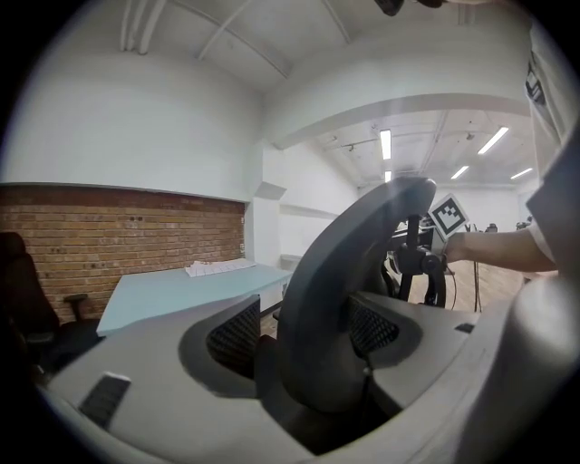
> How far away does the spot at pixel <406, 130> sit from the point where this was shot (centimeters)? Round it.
206 centimeters
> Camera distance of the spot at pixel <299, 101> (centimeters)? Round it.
116 centimeters
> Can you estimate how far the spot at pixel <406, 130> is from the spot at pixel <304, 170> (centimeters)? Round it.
250 centimeters
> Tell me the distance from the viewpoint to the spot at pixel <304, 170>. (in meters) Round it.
2.41 meters
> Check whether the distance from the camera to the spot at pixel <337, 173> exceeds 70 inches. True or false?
true
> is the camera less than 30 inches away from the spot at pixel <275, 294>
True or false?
false
